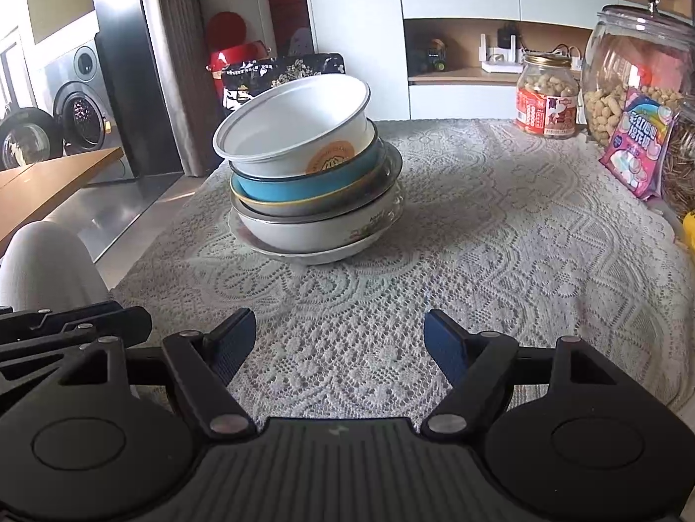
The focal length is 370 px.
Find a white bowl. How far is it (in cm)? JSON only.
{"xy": [328, 234], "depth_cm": 31.3}
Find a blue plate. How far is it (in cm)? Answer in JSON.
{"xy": [287, 189], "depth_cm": 29.6}
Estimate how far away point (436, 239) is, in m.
0.371
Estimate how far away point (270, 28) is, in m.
1.666
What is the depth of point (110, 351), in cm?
7.4
